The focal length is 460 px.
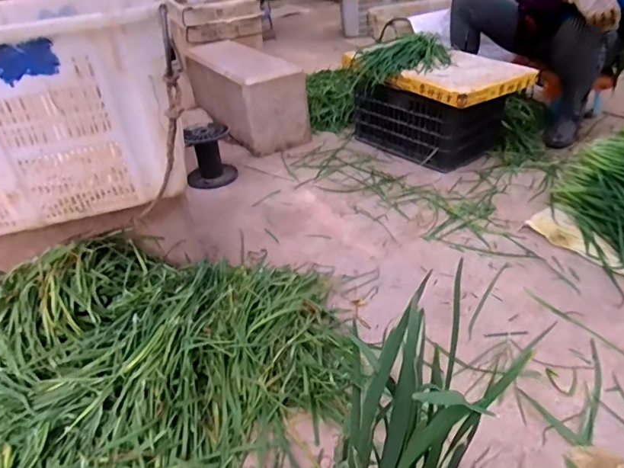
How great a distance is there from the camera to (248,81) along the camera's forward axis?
1.506 m

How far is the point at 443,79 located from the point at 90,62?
3.308 ft

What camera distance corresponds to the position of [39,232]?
2.921ft

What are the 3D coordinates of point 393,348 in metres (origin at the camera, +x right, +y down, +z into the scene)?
(0.049, 0.070, 0.281)

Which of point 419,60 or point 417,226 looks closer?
point 417,226

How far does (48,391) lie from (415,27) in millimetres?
1642

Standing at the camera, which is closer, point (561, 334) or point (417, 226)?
point (561, 334)

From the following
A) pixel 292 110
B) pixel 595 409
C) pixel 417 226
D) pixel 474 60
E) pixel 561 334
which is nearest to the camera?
pixel 595 409

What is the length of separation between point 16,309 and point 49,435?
0.232 meters

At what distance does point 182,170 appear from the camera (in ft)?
2.859

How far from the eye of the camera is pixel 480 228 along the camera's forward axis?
1226mm

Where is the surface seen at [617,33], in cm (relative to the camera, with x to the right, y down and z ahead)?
(88.2, -57.8, 135.2)

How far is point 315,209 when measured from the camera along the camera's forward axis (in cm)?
138.3

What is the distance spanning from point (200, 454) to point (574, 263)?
909 millimetres

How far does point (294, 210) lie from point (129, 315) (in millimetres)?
647

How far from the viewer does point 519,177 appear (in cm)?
139.9

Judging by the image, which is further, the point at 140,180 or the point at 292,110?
the point at 292,110

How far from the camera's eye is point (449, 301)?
3.373 feet

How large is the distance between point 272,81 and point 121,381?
3.575 ft

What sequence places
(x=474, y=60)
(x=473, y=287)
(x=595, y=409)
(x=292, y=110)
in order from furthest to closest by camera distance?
1. (x=292, y=110)
2. (x=474, y=60)
3. (x=473, y=287)
4. (x=595, y=409)

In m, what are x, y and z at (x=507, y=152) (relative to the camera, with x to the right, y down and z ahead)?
(0.631, -0.264, 1.501)

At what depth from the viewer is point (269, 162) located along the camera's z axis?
1.618 metres

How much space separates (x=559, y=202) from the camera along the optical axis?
4.148ft
